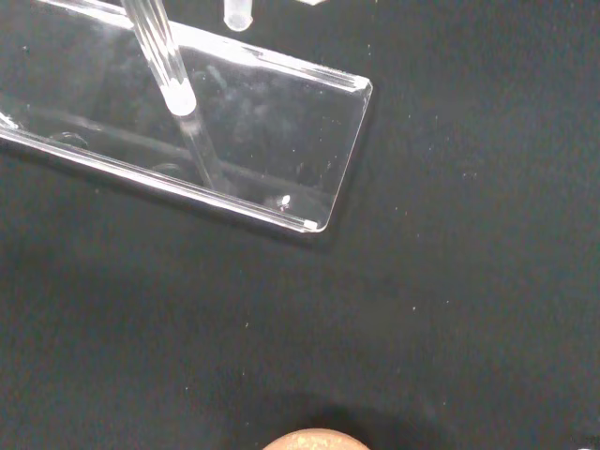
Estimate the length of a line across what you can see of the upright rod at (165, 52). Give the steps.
True size ≈ 1.6 cm
Edge pixels: (147, 60), (178, 47)
Size in the image = √((178 − 147)² + (60 − 47)²) = 34 px
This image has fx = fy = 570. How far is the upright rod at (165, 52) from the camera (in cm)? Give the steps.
Distance = focal length × true size / size in the image = 570 × 1.6 / 34 = 26.8 cm
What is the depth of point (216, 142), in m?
0.318
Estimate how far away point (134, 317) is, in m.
0.292
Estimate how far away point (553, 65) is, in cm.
33.5
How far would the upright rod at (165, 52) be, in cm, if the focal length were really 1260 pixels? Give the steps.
Distance = focal length × true size / size in the image = 1260 × 1.6 / 34 = 59.3 cm
